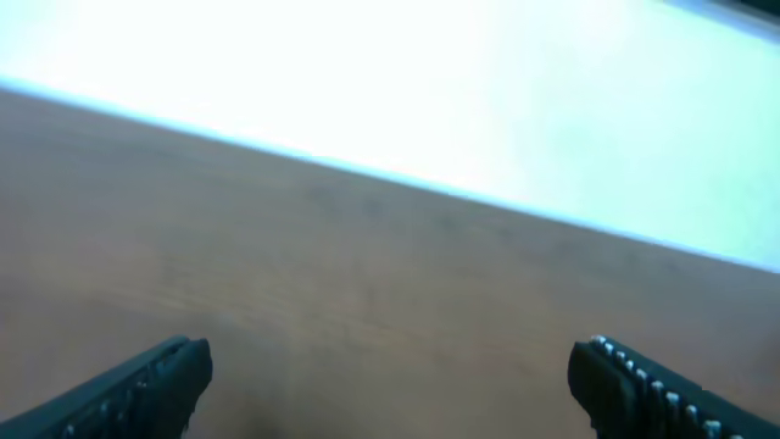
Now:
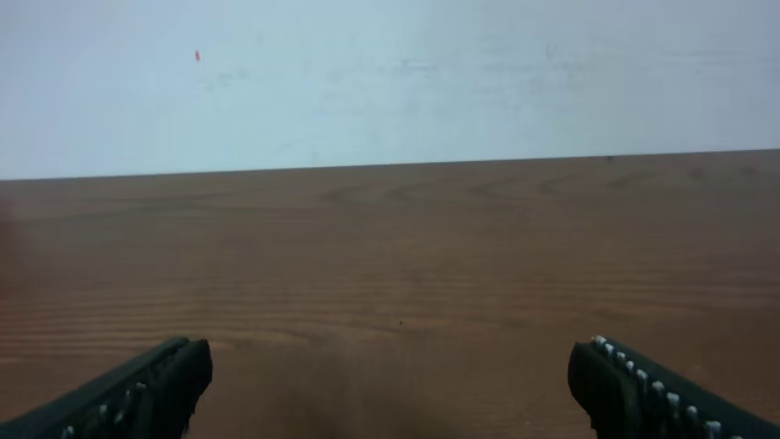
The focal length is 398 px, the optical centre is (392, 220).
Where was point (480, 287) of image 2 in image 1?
[421, 314]
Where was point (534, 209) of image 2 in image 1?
[484, 252]
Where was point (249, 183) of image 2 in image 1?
[228, 155]
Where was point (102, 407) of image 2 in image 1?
on the gripper
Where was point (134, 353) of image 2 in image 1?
[86, 303]
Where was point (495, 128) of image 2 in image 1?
[470, 167]
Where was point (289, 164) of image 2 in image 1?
[272, 146]
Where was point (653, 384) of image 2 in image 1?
on the gripper
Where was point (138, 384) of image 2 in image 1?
on the gripper
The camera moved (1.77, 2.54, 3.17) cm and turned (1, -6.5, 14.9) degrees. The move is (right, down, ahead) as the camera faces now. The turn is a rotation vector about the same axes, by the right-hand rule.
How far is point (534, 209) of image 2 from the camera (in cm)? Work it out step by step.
Match in image 1: (484, 252)
Lens distortion: small
Corrected for the turn = (484, 252) rotated by (-1, 6.5, -14.9) degrees = (539, 229)
Parallax in y = 229 - 209 = 20 px
Pixels from centre = 229 - 220 = 9 px
Depth = (focal length * move down - pixels from centre * move ahead) / parallax = (398 * 2.54 - 9 * 3.17) / 20 = (1010.92 - 28.53) / 20 = 982.39 / 20 = 49.1 cm
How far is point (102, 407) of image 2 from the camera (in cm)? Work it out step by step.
Match in image 1: it moves with the camera, so can't triangulate
Estimated depth ~ 6.5 cm
